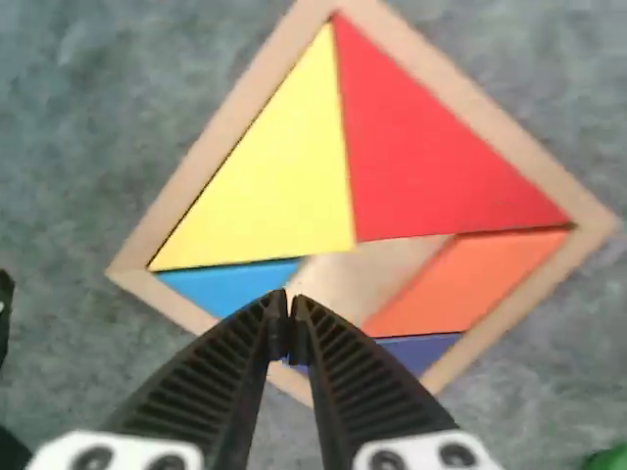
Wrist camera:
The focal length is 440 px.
Question: If I'm looking through this camera, how far away is the yellow triangle at (279, 187) in millimeters? Reply in plain English.
Answer: Looks like 148 mm.

Question: At what distance from the camera does the square wooden tray at (222, 144) appear in millimeters? Reply in plain English.
Answer: That's 143 mm.

Question: How far into the scene is the red triangle at (411, 158), counting from the camera in millimeters? Reply in plain English.
Answer: About 146 mm from the camera.

Question: how much behind the spot at (147, 208) is the spot at (519, 391)
[millimeters] Reply in plain English.
Answer: My estimate is 29 mm.

Question: What's the distance from my viewpoint to the spot at (212, 256) in millimeters? Reply in plain English.
Answer: Roughly 155 mm from the viewpoint.

